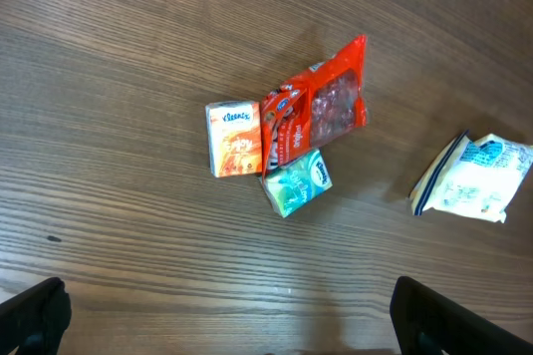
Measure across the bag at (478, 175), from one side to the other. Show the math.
Real size ≈ 14.0 cm
Opposite edges: (425, 171), (522, 180)
Size in the image = sqrt((522 - 425)^2 + (180 - 171)^2) = 97 px
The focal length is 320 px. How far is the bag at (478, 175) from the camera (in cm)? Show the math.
Distance from the camera = focal length * real size / size in the image = 320 * 14.0 / 97 = 46.2 cm
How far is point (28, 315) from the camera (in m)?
0.077
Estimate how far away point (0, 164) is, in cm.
29.4
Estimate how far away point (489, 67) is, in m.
0.435
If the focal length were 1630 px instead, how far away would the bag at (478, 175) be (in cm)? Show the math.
Distance from the camera = focal length * real size / size in the image = 1630 * 14.0 / 97 = 235.3 cm
